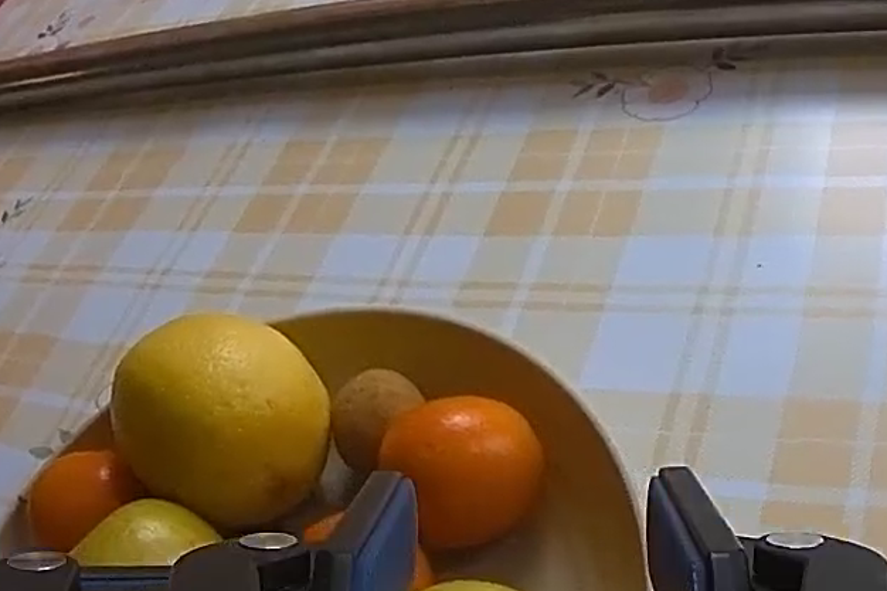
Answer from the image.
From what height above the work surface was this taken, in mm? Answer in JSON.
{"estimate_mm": 215}
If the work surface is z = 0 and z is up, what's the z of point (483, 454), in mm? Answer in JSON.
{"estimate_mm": 29}
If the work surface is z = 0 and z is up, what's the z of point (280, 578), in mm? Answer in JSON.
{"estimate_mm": 136}
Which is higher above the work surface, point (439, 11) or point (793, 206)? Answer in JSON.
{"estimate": "point (439, 11)"}
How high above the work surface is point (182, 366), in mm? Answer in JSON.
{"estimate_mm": 55}
